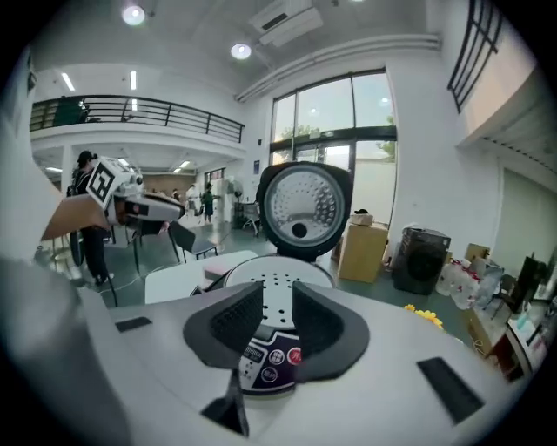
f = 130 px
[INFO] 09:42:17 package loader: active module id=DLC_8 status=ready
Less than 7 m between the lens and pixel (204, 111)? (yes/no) Yes
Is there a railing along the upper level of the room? Yes, a dark railing runs along the upper level.
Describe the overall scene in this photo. A dark two-fingered gripper reaches toward a small appliance on a pale table in a large, high-ceilinged indoor space. Tall windows stand in the background, with people, chairs and a cardboard box further back. Another robot gripper carrying a square black-and-white marker is visible on the left.
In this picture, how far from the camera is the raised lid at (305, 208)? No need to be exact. 0.4 m
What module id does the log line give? The log line gives the module id as DLC_8.
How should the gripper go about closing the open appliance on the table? Push the raised lid gently down from its upper edge, keeping the fingers clear of the gap as it closes.
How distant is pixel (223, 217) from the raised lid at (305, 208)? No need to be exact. 5.1 m
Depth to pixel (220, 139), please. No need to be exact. 3.7 m
